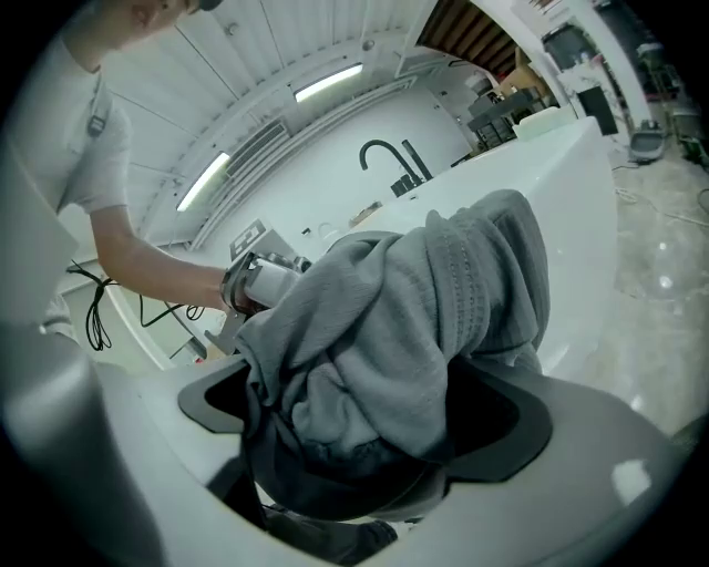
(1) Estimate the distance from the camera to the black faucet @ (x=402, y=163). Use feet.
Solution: Roughly 2.1 feet.
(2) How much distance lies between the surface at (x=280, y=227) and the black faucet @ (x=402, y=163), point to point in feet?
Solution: I'd say 10.1 feet.
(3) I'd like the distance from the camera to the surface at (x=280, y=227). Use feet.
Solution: It's roughly 10.4 feet from the lens.
